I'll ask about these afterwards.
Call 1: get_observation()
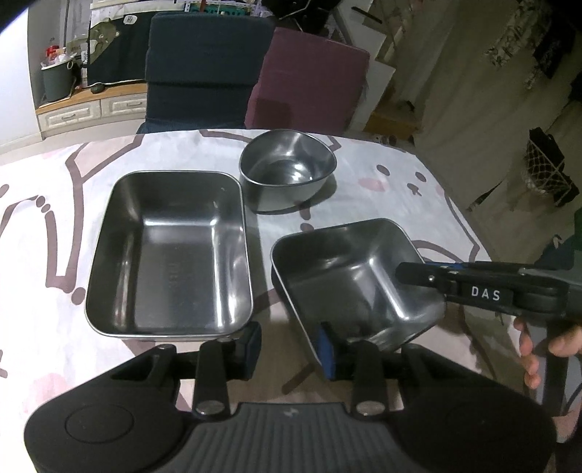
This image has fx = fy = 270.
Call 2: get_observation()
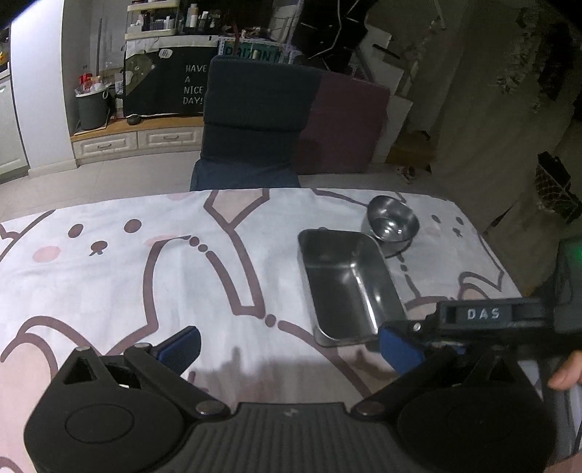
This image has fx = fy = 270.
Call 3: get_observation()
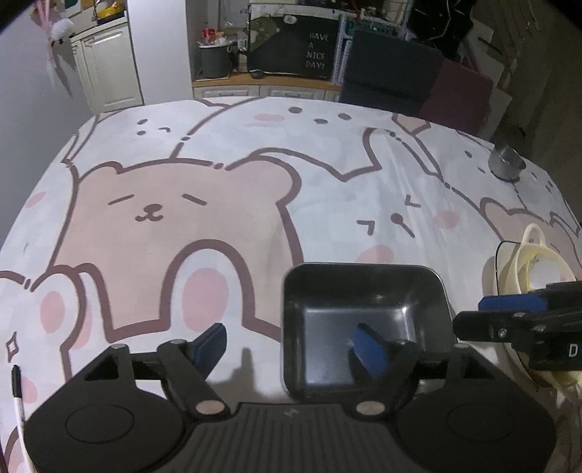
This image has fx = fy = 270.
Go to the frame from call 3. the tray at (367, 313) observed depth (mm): 225
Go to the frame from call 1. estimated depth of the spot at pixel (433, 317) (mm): 204
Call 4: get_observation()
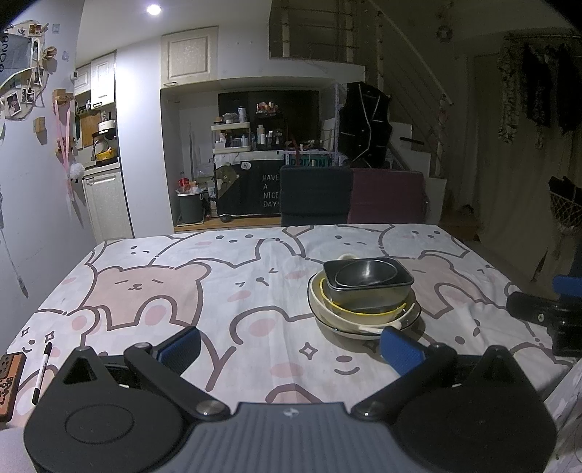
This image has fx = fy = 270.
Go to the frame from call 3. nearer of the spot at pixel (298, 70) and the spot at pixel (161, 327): spot at pixel (161, 327)
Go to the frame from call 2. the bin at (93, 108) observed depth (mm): 1210
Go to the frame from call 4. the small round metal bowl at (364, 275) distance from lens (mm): 459
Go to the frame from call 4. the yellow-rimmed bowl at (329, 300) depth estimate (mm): 414
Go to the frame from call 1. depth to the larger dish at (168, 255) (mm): 213
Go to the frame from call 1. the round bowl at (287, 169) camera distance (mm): 303
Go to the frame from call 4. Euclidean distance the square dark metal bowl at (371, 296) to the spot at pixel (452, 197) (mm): 3279
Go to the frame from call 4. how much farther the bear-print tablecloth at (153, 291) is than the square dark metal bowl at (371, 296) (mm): 154
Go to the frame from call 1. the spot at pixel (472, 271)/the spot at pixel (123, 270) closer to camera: spot at pixel (472, 271)
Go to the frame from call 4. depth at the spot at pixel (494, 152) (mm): 2279
